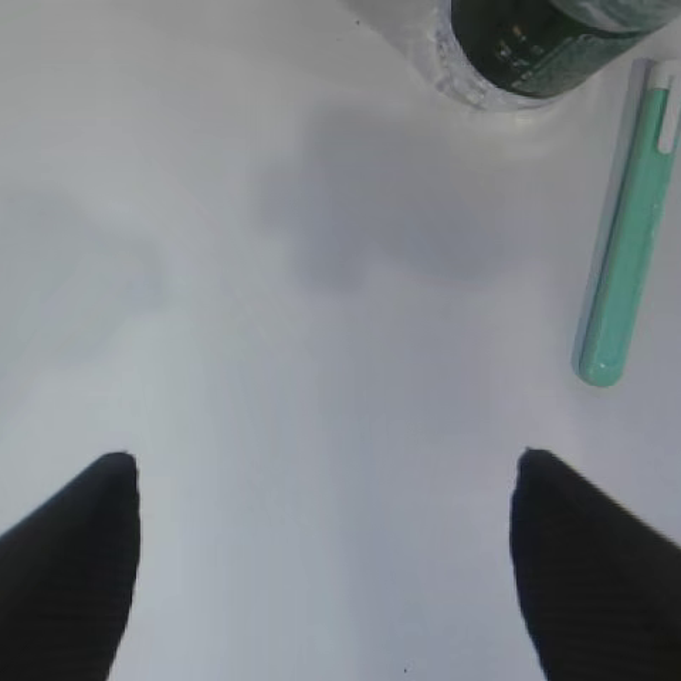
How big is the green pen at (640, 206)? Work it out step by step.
Physical size ≈ 12.8 cm
Endpoints: (596, 386), (676, 61)
Size in the image = √((676 − 596)² + (386 − 61)²) = 335 px
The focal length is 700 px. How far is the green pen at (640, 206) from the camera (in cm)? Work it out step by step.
Distance = focal length × physical size / size in the image = 700 × 12.8 / 335 = 26.7 cm
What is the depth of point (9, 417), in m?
0.25
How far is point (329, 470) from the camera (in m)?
0.27
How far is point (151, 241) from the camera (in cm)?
25.7
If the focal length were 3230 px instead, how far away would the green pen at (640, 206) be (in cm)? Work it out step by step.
Distance = focal length × physical size / size in the image = 3230 × 12.8 / 335 = 123.4 cm
